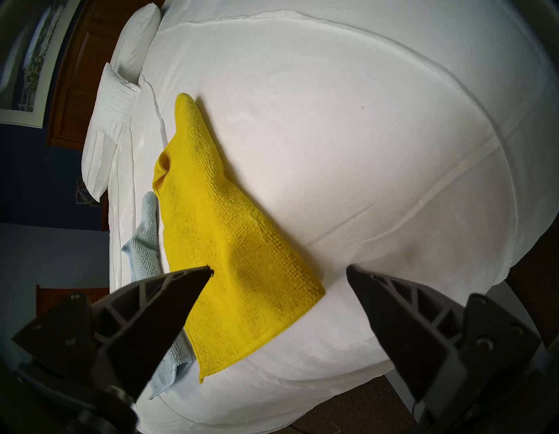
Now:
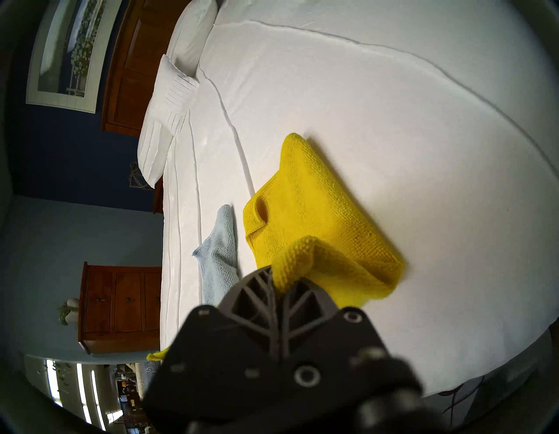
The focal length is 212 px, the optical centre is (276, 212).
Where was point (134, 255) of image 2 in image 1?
[85, 277]
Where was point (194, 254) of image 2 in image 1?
[123, 249]
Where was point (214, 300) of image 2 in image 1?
hidden
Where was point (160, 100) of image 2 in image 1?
[102, 109]
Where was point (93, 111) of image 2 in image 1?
[40, 126]
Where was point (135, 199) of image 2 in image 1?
[83, 217]
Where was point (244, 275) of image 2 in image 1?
[163, 256]
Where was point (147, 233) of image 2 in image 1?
[97, 253]
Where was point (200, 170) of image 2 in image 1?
[136, 170]
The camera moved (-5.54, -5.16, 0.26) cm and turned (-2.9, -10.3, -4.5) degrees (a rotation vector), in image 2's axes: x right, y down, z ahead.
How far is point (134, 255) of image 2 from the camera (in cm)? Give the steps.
In image 1: (85, 277)
Lens distortion: too large to triangulate
Depth: about 216.8 cm
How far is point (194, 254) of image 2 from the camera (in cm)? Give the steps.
In image 1: (123, 249)
Lens distortion: too large to triangulate
Depth: about 41.2 cm
